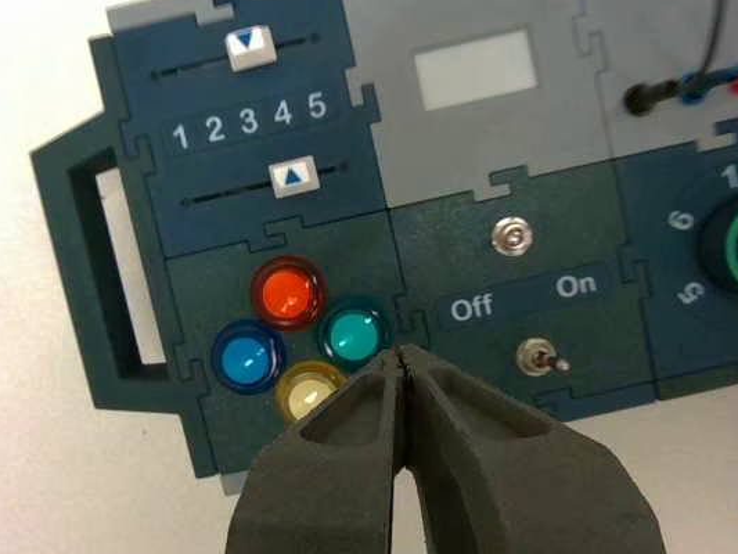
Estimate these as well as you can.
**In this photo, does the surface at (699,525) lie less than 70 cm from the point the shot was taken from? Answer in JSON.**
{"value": true}

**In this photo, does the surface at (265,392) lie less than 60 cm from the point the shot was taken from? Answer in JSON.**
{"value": true}

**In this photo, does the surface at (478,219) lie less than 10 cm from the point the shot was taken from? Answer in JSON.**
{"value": false}

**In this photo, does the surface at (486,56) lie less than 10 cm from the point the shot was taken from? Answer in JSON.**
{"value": false}

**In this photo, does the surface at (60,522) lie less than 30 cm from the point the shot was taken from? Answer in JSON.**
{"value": false}

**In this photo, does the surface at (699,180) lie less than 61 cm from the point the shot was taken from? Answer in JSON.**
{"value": true}

